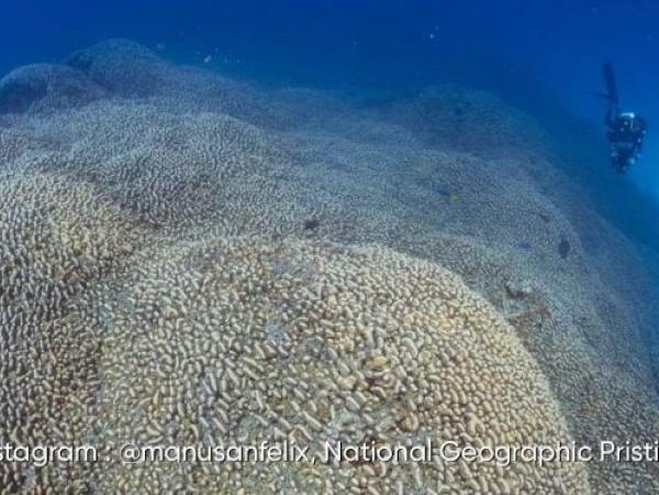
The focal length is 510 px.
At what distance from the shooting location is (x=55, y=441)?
3.77 meters

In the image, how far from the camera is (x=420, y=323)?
362cm

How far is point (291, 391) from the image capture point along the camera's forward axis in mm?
3319

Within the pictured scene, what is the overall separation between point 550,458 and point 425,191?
6.05m

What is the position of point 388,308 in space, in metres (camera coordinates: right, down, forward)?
(0.43, 0.44, 3.67)

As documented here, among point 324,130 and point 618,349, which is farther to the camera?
point 324,130

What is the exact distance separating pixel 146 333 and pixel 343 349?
163 cm

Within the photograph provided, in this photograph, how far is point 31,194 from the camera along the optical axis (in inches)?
204

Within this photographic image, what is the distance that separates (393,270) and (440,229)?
3837 mm

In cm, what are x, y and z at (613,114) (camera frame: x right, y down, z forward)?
(844, -394, 1482)

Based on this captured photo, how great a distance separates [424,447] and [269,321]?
1369 mm

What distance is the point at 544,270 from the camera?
8027 millimetres

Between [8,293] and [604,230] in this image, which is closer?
[8,293]

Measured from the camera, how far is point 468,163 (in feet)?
33.1

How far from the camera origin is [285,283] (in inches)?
156

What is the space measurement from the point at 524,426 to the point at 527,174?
9673 millimetres

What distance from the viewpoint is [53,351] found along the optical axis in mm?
4180

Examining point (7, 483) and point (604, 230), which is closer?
point (7, 483)

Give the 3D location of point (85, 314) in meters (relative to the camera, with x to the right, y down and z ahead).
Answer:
(-2.08, 0.57, 4.43)

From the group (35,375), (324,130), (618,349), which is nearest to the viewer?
(35,375)

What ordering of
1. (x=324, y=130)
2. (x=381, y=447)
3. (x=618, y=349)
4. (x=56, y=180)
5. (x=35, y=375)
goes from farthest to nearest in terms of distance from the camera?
(x=324, y=130) > (x=618, y=349) > (x=56, y=180) > (x=35, y=375) > (x=381, y=447)

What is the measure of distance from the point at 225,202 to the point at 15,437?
3433 mm

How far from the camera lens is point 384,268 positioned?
409cm
